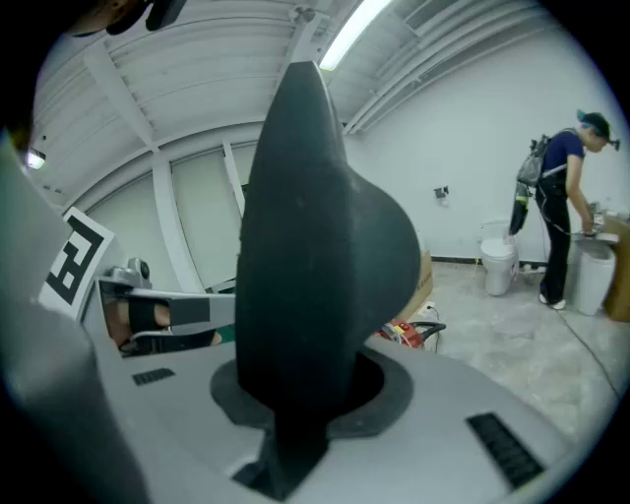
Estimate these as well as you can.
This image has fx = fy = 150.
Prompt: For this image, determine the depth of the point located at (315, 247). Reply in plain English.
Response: Roughly 0.05 m from the viewpoint.

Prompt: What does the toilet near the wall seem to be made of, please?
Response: White ceramic, by the look of it.

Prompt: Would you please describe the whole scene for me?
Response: A large, dark, curved piece rises from a grey base in the middle of this fisheye view. On the right, a person in a cap, dark clothes and a backpack leans over a work area beside a white toilet. The room has white walls, a white ceiling with exposed beams and a bright strip light.

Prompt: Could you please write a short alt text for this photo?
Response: A fisheye view past a large dark gripper part shows a person wearing a backpack in a white-walled room with a toilet.

